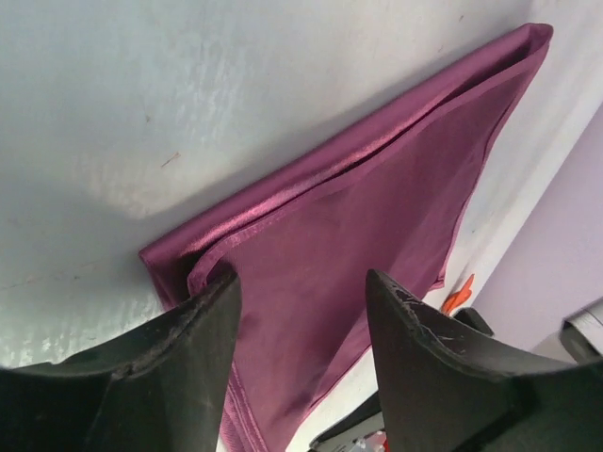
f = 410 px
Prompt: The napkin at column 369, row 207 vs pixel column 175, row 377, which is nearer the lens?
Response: Pixel column 175, row 377

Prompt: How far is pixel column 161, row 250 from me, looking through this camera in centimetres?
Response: About 11.3 centimetres

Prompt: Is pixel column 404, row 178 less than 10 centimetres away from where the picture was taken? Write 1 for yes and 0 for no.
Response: 0

